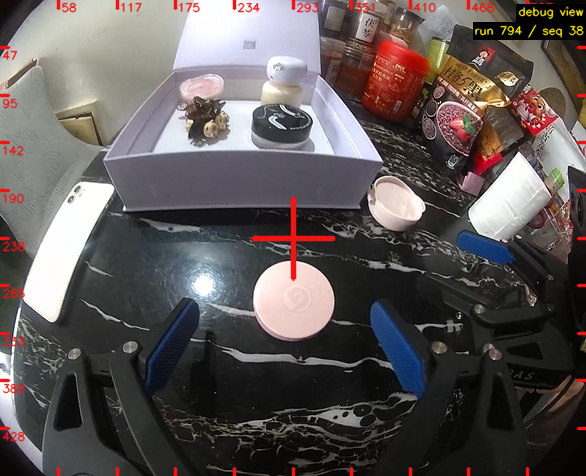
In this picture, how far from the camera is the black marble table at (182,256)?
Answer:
around 15.8cm
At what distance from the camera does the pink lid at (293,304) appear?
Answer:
around 12.9cm
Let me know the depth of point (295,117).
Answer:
around 22.6cm
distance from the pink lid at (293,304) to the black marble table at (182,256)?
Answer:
around 9.1cm
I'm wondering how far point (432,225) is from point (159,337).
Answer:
around 27.3cm
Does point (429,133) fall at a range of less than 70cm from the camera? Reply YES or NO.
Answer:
YES
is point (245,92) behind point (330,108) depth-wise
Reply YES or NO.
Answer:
YES
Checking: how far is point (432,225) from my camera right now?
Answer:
around 22.3cm
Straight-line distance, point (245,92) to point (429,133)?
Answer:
around 32.3cm
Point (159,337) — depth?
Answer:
around 7.4cm
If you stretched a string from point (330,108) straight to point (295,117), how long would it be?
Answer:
around 6.4cm
